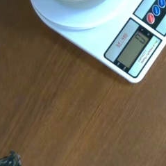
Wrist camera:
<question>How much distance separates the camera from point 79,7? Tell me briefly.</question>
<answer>Looks like 29.4 centimeters.</answer>
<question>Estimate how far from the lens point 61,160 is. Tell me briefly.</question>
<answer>About 32.4 centimeters from the camera.</answer>
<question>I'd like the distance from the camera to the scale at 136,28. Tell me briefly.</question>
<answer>Maybe 31.1 centimeters.</answer>
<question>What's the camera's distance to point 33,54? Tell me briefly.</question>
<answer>35.7 centimeters.</answer>
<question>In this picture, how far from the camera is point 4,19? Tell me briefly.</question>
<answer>It's about 37.5 centimeters away.</answer>
